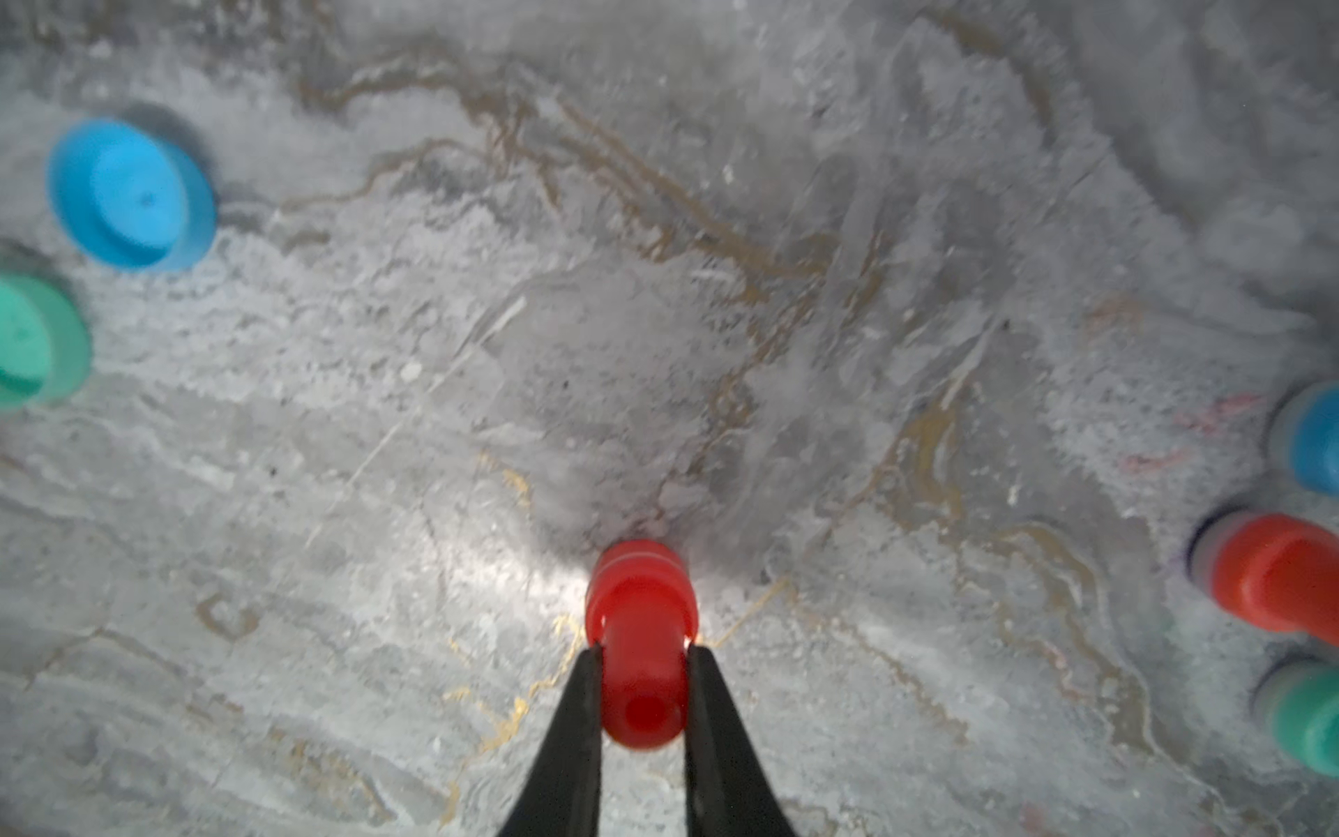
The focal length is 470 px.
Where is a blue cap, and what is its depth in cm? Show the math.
Pixel: (127, 190)
Opposite edges: (104, 261), (157, 139)
Size in the image = sqrt((157 - 104)^2 + (261 - 139)^2) = 133 px
Actual size ≈ 2.5 cm
Depth = focal length * actual size / size in the image = 470 * 2.5 / 133 = 8.8 cm
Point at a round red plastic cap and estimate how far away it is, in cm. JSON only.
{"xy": [639, 594], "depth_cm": 9.6}
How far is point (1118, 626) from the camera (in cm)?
12.3
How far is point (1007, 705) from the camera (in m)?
0.127
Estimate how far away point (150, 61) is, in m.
0.088
